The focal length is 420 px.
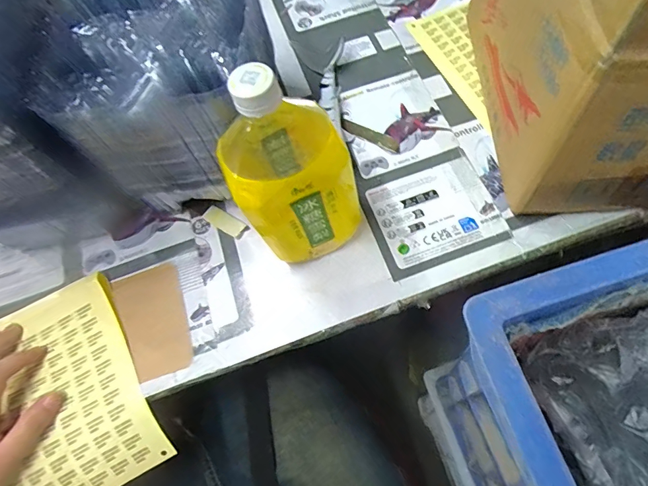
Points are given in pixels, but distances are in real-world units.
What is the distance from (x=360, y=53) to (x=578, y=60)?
0.314 meters

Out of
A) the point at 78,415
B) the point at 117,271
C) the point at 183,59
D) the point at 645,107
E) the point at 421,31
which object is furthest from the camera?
the point at 421,31

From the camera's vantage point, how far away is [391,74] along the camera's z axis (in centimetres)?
51.0

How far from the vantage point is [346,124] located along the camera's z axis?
486 millimetres

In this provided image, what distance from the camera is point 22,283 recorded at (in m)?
0.456

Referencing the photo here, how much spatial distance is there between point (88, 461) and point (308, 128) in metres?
0.355

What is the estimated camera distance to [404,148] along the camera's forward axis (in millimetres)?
466

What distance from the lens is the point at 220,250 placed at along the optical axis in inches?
17.47

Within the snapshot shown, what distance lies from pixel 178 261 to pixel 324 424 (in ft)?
0.803

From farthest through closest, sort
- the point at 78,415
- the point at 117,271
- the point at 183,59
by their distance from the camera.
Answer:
the point at 117,271 → the point at 78,415 → the point at 183,59

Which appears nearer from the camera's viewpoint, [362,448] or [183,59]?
[183,59]

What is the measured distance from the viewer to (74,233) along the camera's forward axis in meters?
0.443

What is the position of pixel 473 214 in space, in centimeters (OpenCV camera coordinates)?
(15.6, -2.9, 42.2)

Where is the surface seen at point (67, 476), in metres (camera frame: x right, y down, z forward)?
(-0.224, 0.206, 0.389)

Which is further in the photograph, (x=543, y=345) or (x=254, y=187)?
(x=543, y=345)

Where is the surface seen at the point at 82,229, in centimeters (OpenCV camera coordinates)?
(-24.0, -1.4, 44.2)

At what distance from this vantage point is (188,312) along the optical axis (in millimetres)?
419

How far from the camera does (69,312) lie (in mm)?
423

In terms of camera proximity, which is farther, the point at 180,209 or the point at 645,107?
the point at 180,209

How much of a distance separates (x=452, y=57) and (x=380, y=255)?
11.07 inches

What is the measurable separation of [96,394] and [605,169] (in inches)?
19.11

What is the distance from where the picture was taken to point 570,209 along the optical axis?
0.392 metres
